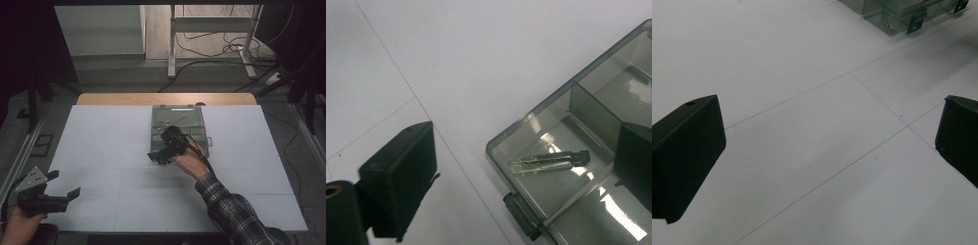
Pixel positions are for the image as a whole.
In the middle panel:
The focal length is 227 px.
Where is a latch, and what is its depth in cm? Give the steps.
Pixel: (520, 213)
Opposite edges: (507, 193), (539, 235)
Apparent span = √((539 − 507)² + (235 − 193)²) = 53 px
Physical span ≈ 2.7 cm
Distance = focal length × physical span ÷ apparent span = 227 × 2.7 ÷ 53 = 11.6 cm
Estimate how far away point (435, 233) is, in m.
0.151
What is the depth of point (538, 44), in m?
0.197
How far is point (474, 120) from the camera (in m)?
0.179
